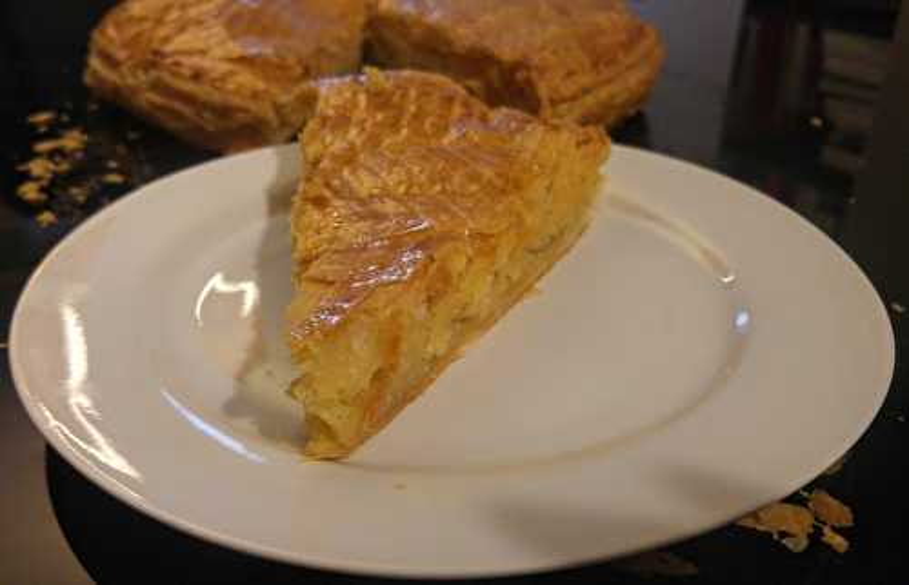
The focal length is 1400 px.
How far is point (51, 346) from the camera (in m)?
0.37
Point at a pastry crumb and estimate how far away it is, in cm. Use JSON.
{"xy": [659, 565], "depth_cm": 33.9}
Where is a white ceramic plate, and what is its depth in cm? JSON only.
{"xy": [506, 431], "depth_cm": 36.4}
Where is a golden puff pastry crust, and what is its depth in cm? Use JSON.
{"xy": [419, 238], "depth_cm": 38.3}
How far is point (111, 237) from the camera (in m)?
0.42
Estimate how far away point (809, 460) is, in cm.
32.9
